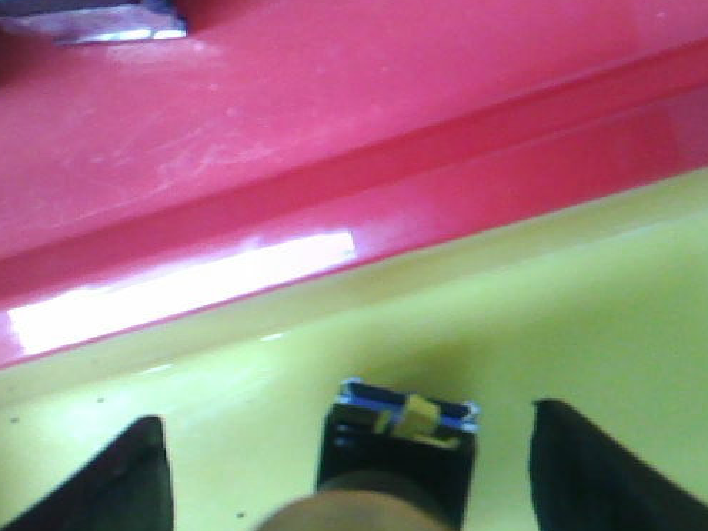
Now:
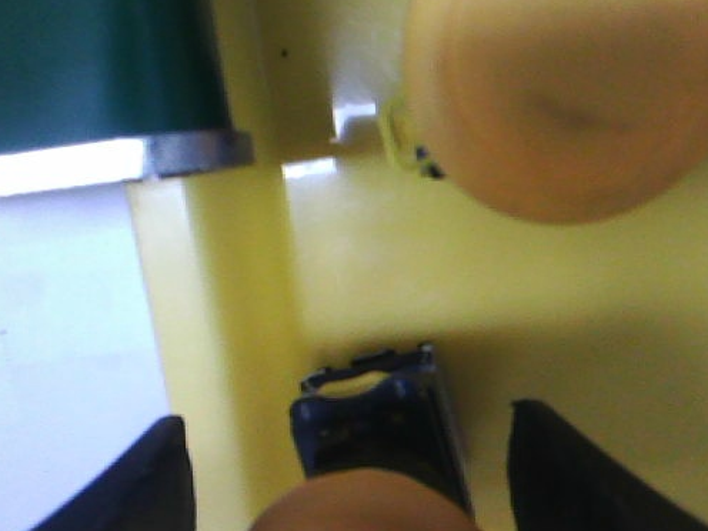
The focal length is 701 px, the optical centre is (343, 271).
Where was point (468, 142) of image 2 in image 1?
out of view
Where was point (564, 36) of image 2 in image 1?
out of view
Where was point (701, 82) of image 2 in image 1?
out of view
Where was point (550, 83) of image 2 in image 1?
out of view
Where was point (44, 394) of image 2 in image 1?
out of view
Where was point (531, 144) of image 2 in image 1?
out of view
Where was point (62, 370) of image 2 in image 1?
out of view
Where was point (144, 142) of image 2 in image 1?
out of view
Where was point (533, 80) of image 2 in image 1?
out of view
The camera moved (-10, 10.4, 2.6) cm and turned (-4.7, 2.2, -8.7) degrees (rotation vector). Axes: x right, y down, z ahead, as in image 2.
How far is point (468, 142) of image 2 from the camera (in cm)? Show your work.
Same point in image 1: out of view, so can't triangulate
Depth ≈ 8.1 cm
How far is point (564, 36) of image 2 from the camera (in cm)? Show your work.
Same point in image 1: out of view, so can't triangulate
Depth ≈ 7.7 cm
